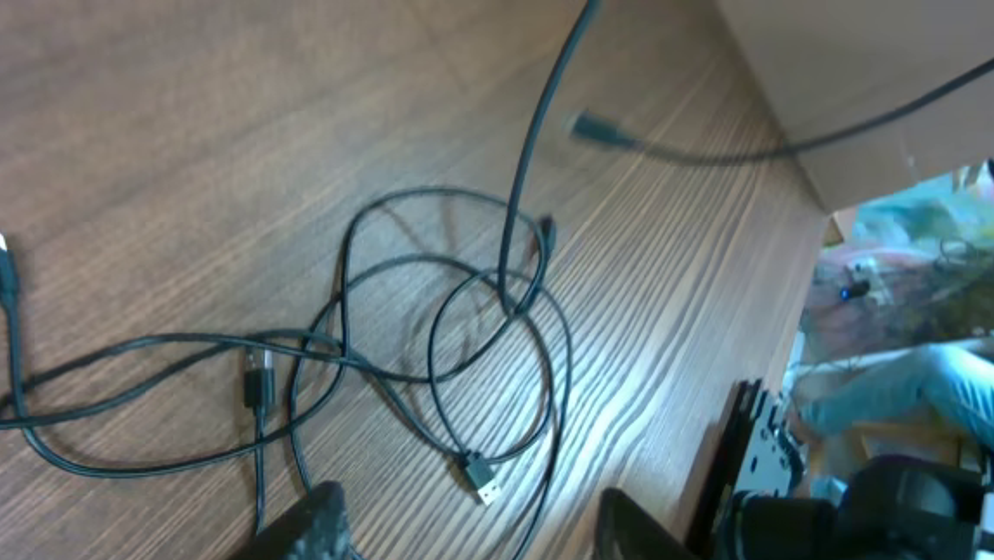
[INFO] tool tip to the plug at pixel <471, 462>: 224 mm
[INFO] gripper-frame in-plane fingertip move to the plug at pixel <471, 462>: 4 mm left, 140 mm down
